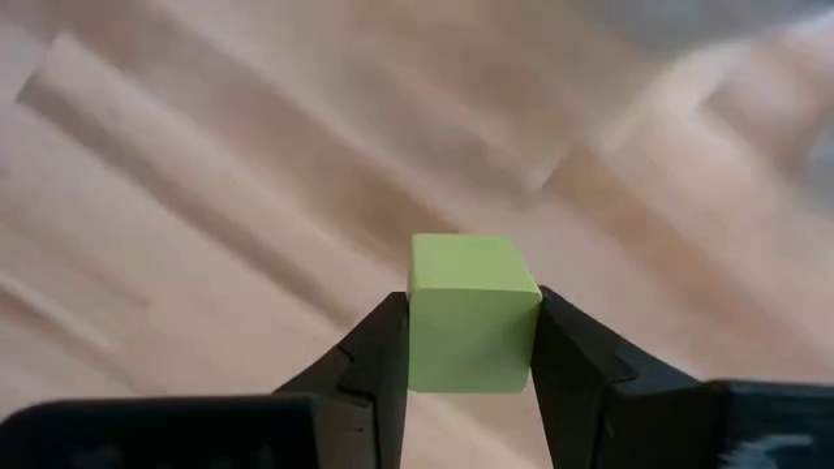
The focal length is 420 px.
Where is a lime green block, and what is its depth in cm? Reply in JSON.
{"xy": [473, 291], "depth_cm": 9.2}
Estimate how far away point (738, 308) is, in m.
0.253
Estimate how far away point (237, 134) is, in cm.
22.8
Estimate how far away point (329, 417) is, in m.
0.047
